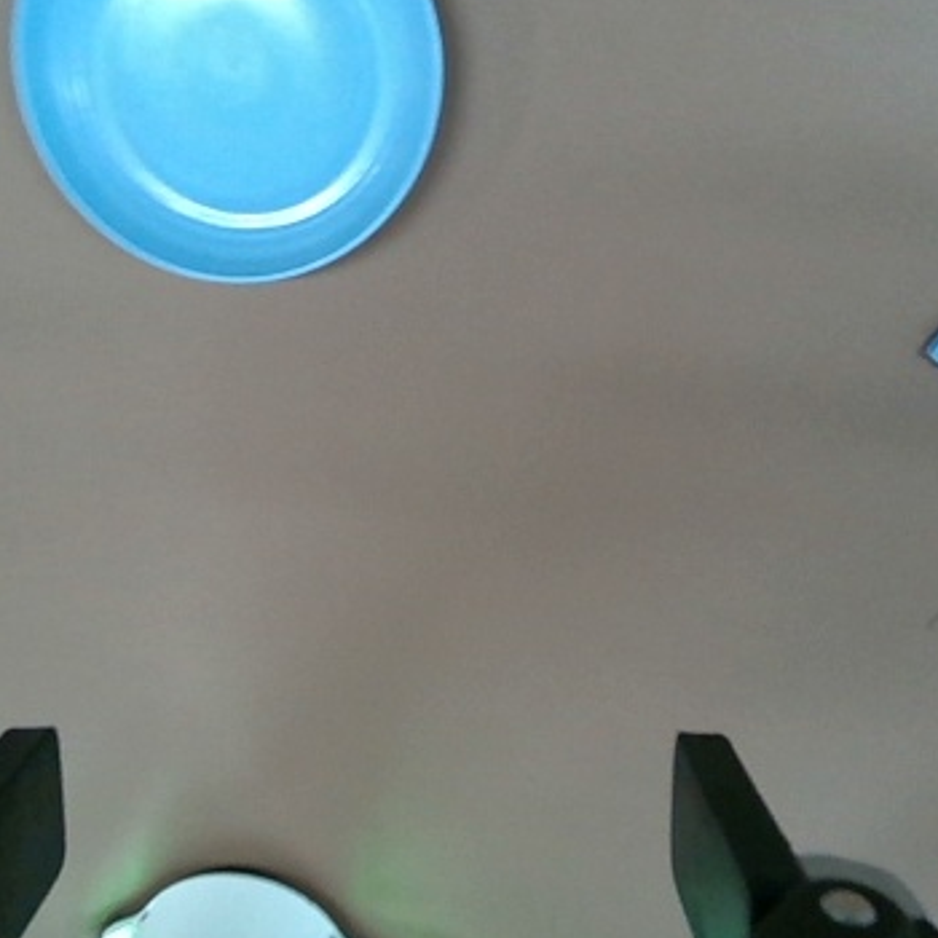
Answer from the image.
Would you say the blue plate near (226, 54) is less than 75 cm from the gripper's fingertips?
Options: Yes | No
Yes
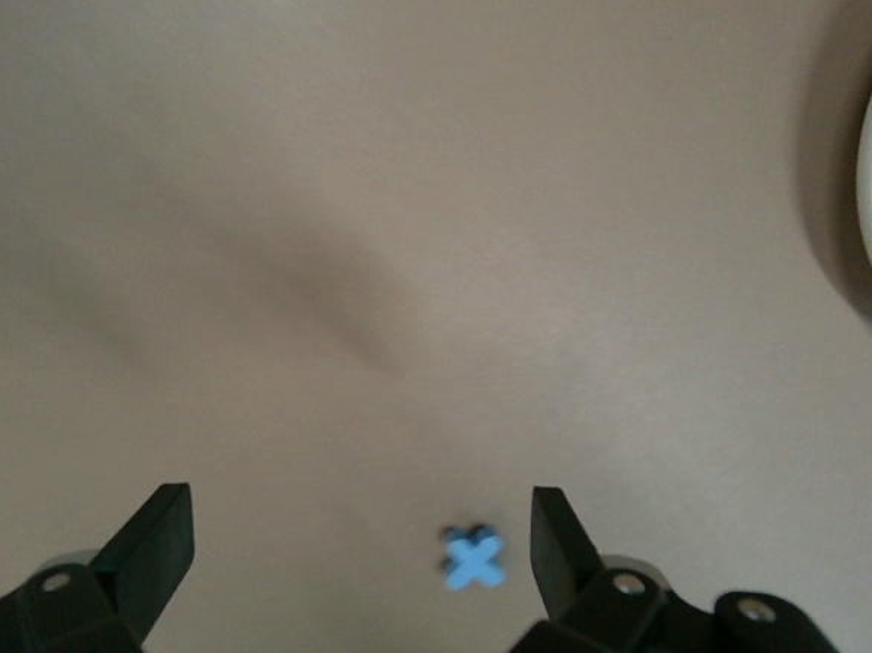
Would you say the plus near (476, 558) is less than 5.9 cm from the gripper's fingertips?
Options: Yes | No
No
